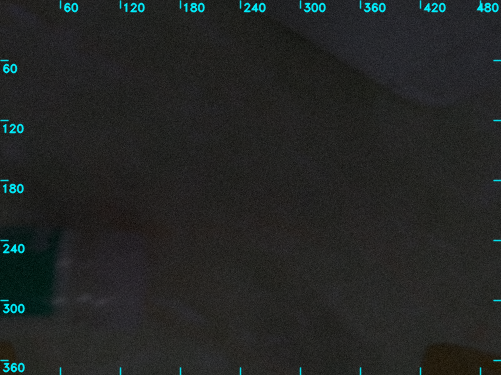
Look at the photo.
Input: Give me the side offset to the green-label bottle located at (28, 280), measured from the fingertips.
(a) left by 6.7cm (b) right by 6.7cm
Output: (a)
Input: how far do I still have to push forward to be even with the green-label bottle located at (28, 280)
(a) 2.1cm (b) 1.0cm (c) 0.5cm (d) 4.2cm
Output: (d)
